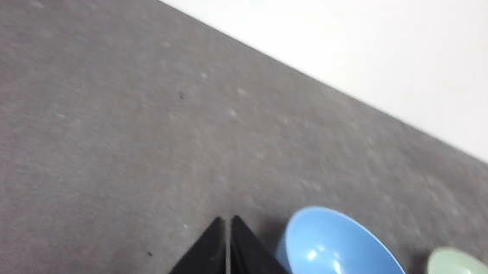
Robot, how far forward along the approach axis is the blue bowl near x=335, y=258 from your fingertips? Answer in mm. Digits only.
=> 212
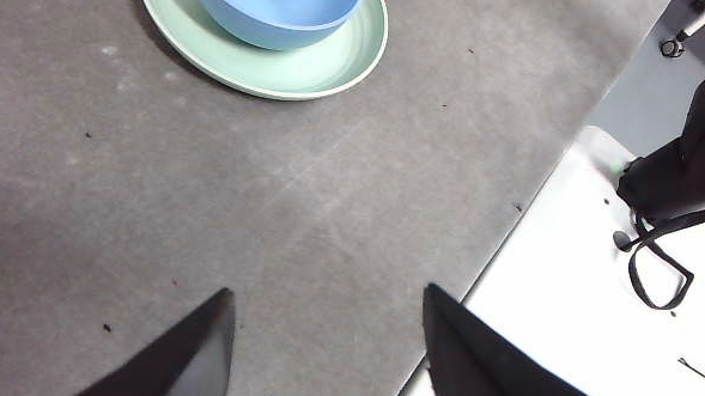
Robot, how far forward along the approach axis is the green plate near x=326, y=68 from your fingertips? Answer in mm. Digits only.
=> 333
